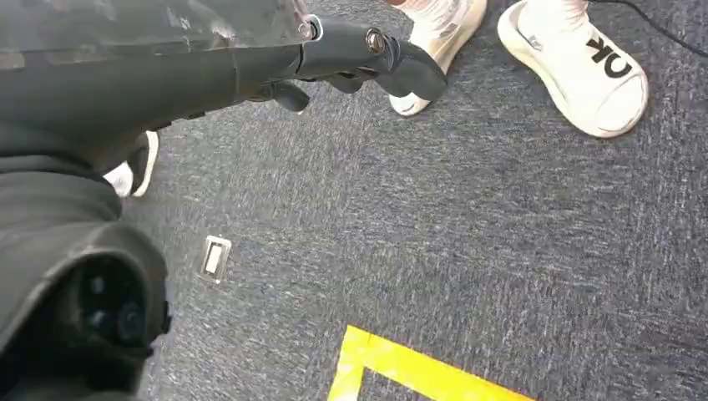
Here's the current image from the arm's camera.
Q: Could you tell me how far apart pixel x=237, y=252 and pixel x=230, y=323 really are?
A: around 0.180 m
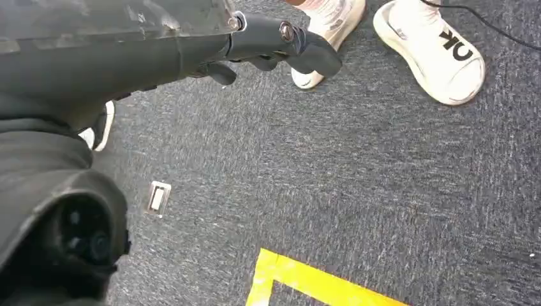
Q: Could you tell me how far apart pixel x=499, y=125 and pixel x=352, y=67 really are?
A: around 0.344 m
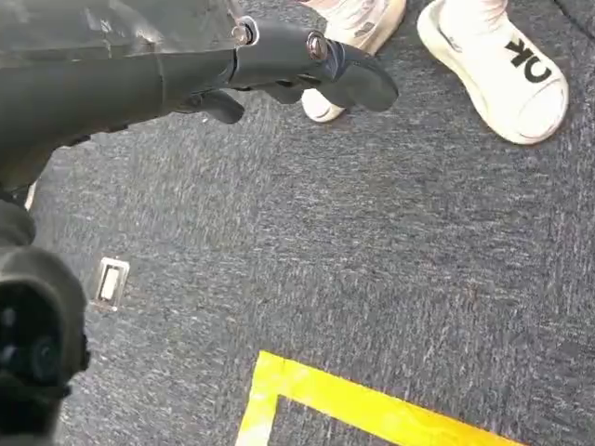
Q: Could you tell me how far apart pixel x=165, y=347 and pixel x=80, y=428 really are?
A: around 0.315 m
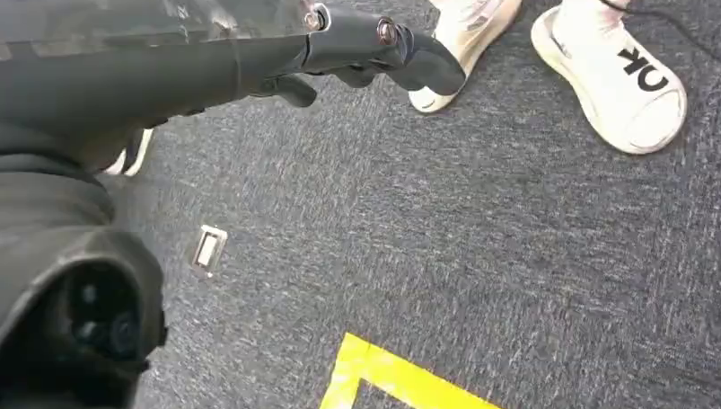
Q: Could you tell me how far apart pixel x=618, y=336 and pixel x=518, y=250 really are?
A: around 0.172 m
